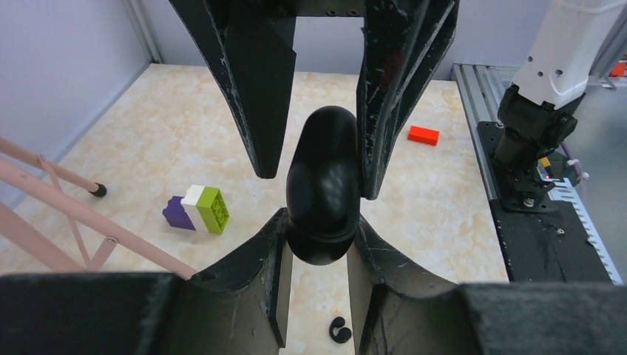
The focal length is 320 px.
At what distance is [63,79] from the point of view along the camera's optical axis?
571mm

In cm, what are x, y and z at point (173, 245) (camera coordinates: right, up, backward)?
(-19.7, -9.2, -43.2)

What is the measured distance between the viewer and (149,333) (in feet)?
0.100

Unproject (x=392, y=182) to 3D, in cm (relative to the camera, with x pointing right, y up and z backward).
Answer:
(11.6, -0.8, -50.0)

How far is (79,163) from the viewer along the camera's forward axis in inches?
21.26

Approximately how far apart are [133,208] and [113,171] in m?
0.097

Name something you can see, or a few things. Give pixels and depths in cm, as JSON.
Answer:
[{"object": "table", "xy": [148, 133], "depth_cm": 58.9}, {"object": "black case", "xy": [323, 186], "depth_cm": 10.3}]

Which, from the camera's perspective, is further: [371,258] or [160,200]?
[160,200]

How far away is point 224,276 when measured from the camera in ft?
0.240

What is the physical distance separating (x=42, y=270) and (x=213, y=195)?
244mm

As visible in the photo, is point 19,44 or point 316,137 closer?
point 316,137

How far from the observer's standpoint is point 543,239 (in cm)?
42.4

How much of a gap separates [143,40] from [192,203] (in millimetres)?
578

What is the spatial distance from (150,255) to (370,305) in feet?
0.960

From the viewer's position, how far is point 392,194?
485 mm

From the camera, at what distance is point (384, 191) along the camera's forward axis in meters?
0.488

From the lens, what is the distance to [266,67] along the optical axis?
132 mm

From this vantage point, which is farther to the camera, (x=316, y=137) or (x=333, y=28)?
(x=333, y=28)
